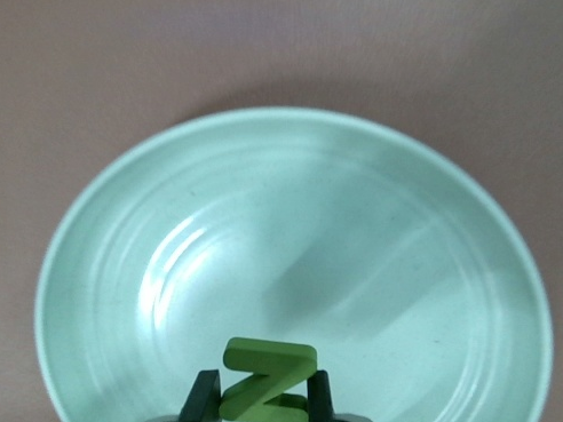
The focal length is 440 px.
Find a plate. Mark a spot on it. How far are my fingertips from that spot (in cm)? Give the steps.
Where the fingertips would meet: pixel (263, 391), depth ≈ 16.4 cm
Plate: pixel (318, 229), depth ≈ 17.4 cm
Forward = object depth − fingertip depth = 17.4 − 16.4 = 1.0 cm
Right of the fingertips ≈ 2.1 cm
Down from the fingertips ≈ -6.0 cm
Total distance = √(forward² + right² + down²) = √(1.0² + 2.1² + (-6.0)²) = 6.4 cm
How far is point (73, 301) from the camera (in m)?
0.183
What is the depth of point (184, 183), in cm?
16.9
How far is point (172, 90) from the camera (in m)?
0.163
